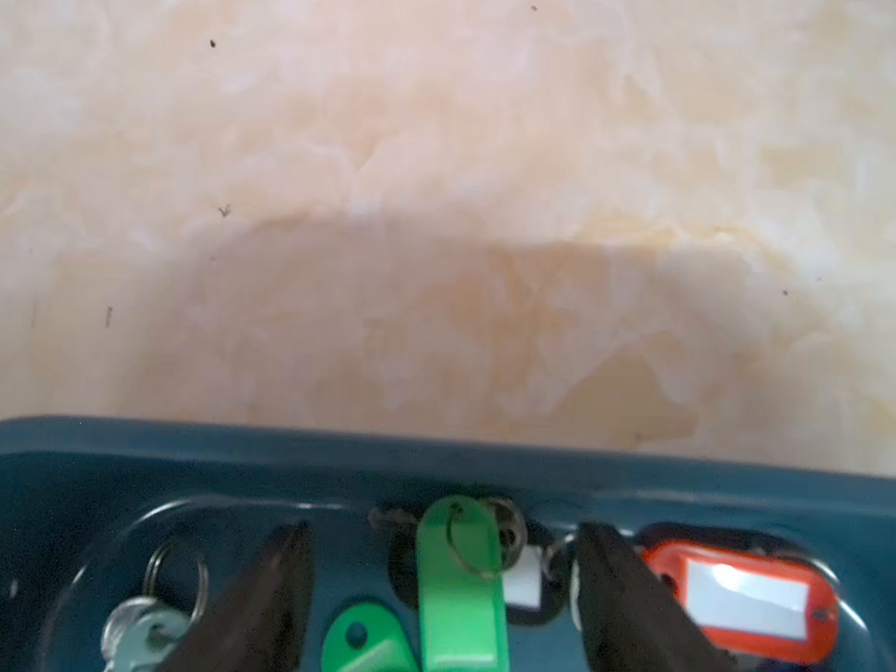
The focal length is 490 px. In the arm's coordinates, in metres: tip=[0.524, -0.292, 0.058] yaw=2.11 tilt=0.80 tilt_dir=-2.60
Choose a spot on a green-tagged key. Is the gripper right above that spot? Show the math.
Green-tagged key: pixel (459, 544)
Going straight down, the gripper lands at: (440, 523)
Offset right in the picture ~ 0.005 m
Offset up in the picture ~ -0.005 m
Picture right, in the arm's axes = (cos(yaw), sin(yaw)) = (cos(2.11), sin(2.11)) = (-0.513, 0.858)
Picture up, in the arm's axes = (-sin(yaw), cos(yaw)) = (-0.858, -0.513)
Move = offset right * picture right + offset up * picture up = 0.005 * (-0.513, 0.858) + (-0.005) * (-0.858, -0.513) = (0.002, 0.007) m
Target = tip + move = (0.524, -0.292) + (0.002, 0.007) = (0.526, -0.285) m
Length of the move = sqrt(0.002**2 + 0.007**2) = 0.007 m
Lined up (within 0.02 m)? 0.007 < 0.02, so yes
